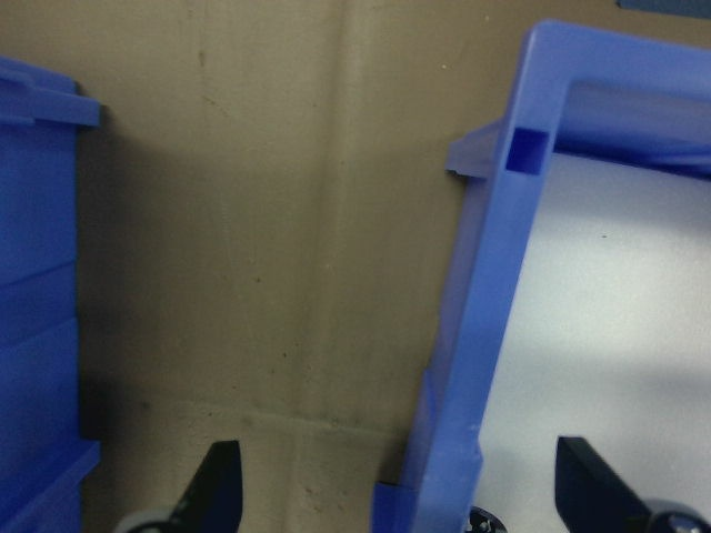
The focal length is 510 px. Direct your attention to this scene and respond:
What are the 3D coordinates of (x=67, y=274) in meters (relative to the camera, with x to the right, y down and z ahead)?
(-0.150, 0.005, 0.262)

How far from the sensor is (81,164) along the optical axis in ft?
0.846

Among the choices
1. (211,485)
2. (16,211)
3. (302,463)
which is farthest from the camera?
(302,463)

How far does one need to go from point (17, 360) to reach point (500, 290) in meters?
0.216

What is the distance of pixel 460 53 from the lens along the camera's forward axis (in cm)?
23.4

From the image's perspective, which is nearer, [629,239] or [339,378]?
[629,239]

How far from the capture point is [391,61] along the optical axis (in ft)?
0.780

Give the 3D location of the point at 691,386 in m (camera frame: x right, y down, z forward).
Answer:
(0.154, 0.056, 0.238)

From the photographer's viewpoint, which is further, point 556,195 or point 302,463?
point 302,463

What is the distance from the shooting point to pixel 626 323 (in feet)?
0.769

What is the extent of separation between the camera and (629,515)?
0.357 ft

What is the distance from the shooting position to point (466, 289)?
12.7cm

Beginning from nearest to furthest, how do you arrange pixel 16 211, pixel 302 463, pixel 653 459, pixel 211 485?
pixel 211 485 < pixel 16 211 < pixel 653 459 < pixel 302 463

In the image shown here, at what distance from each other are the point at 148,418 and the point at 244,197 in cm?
13.6

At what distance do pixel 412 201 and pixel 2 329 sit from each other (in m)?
0.188

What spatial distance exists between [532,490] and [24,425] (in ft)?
0.802

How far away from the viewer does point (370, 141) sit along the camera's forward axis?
0.246m

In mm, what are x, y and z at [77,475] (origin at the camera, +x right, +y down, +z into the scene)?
(-147, 109, 265)

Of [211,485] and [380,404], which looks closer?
[211,485]

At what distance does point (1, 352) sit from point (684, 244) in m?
0.297

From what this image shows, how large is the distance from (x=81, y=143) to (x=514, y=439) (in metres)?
0.258

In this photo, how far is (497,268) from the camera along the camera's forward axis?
0.125 meters

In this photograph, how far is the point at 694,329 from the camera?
9.14 inches
